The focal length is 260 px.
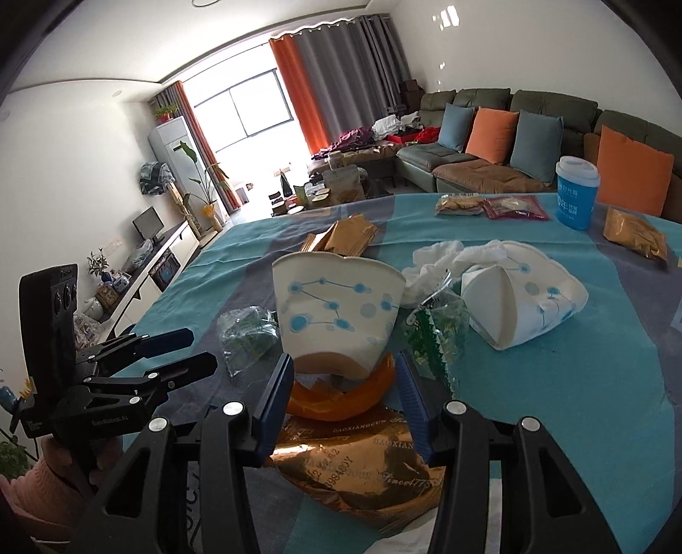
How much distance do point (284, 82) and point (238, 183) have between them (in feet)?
5.586

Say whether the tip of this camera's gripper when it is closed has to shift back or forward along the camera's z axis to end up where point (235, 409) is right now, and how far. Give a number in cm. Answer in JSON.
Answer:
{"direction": "back", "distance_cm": 5.7}

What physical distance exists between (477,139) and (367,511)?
1.966 metres

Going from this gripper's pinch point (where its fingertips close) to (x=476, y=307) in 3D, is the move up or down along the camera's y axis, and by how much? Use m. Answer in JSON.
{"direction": "up", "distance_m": 0.029}

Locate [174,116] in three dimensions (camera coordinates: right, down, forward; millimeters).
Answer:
(-2282, -2413, 2346)

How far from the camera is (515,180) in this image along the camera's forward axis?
3.351 feet

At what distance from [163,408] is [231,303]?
140 mm

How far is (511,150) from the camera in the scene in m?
1.176

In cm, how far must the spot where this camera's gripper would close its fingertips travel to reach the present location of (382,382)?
2.8

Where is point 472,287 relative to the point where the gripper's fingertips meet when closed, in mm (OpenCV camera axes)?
(80, -42, 21)

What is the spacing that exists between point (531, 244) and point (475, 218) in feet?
0.259

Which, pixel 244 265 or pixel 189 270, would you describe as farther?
pixel 189 270

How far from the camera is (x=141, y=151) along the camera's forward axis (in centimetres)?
216.6

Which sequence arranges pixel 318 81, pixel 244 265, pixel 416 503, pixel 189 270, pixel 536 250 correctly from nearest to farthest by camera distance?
pixel 416 503, pixel 536 250, pixel 244 265, pixel 189 270, pixel 318 81

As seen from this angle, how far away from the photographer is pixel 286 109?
3014 millimetres

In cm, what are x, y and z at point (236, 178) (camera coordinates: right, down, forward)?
(-165.2, -181.0, 353.0)

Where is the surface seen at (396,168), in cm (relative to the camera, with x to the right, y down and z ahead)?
(47.6, -114.5, 214.0)

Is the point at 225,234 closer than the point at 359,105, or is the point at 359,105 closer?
the point at 225,234

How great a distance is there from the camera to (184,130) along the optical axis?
2457 millimetres

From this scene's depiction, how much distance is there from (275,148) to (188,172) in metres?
1.360

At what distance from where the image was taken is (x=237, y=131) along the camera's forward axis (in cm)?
309.5

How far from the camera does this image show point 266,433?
0.072m

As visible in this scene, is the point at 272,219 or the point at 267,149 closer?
the point at 272,219

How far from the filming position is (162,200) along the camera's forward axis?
8.256ft

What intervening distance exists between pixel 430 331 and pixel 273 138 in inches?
160.24

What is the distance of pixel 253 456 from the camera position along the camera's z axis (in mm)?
62

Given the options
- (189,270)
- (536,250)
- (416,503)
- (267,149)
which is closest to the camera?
(416,503)
